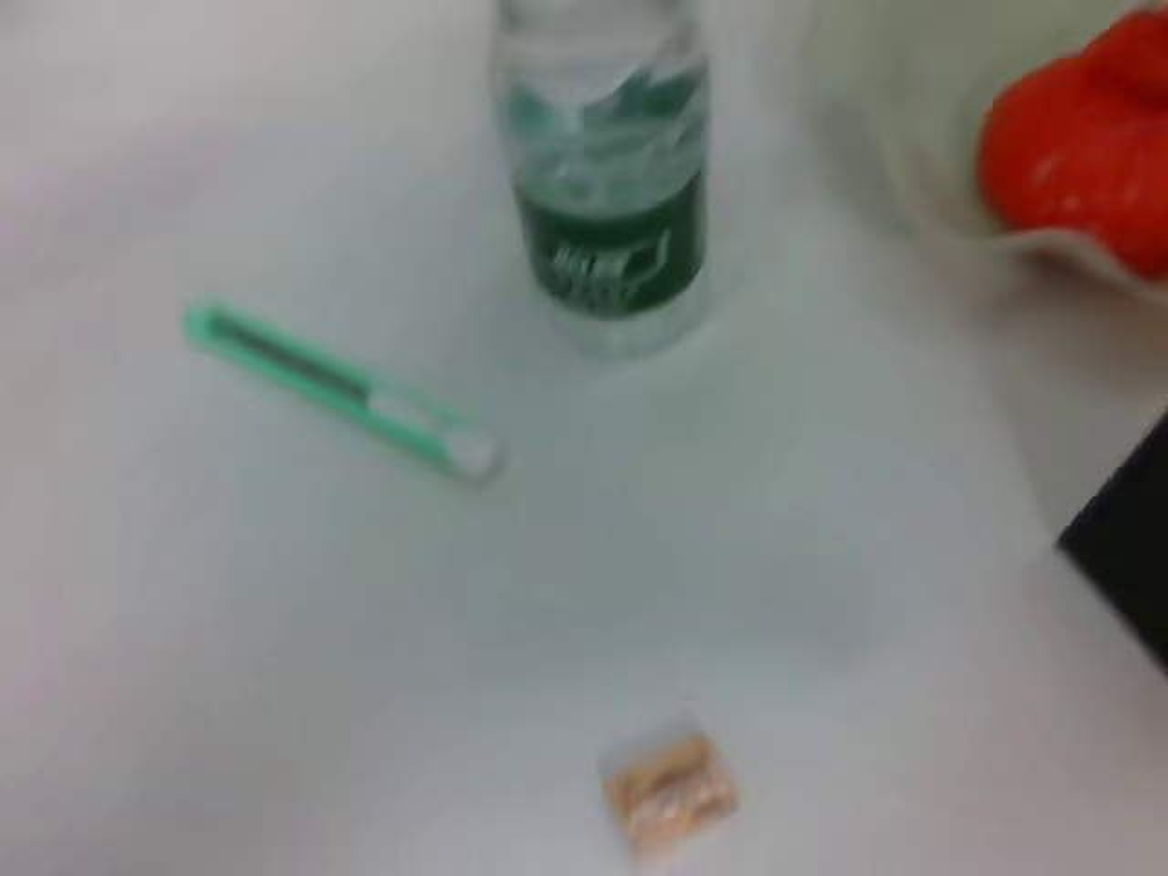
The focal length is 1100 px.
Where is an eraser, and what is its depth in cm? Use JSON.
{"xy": [670, 791], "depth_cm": 30.3}
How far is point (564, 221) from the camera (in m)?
0.32
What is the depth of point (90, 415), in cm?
38.4
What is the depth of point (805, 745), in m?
0.32
